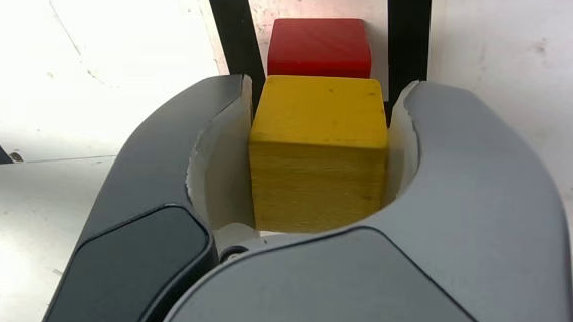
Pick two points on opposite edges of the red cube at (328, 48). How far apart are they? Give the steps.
Real size ~ 4.0 cm
Endpoints: (269, 48), (369, 48)
Apparent size = 369 - 269 = 100 px
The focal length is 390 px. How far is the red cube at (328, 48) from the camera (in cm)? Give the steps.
Distance from the camera = focal length * real size / apparent size = 390 * 4.0 / 100 = 15.6 cm
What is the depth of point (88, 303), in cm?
6.0
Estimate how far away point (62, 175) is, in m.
0.272
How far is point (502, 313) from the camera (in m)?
0.049
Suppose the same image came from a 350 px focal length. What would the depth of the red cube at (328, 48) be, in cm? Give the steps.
Distance from the camera = focal length * real size / apparent size = 350 * 4.0 / 100 = 14.0 cm
